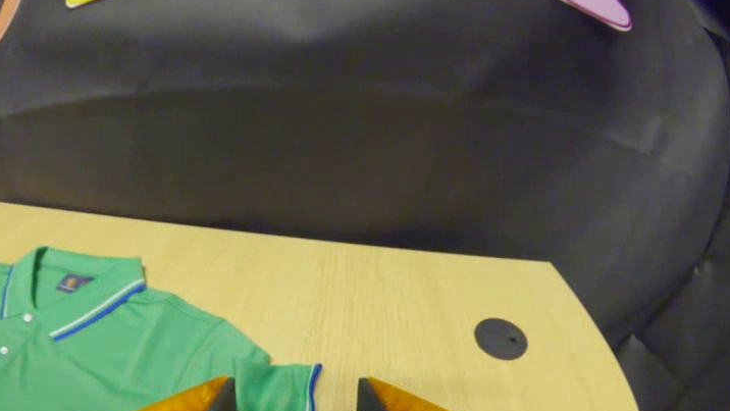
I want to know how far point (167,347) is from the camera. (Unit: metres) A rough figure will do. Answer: Looks like 0.19 m.
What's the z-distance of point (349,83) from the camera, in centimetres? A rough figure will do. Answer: Its depth is about 30 cm.
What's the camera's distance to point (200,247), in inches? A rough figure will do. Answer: The depth is 13 in.
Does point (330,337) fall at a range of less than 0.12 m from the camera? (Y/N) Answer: N
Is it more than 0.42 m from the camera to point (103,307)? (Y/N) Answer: N
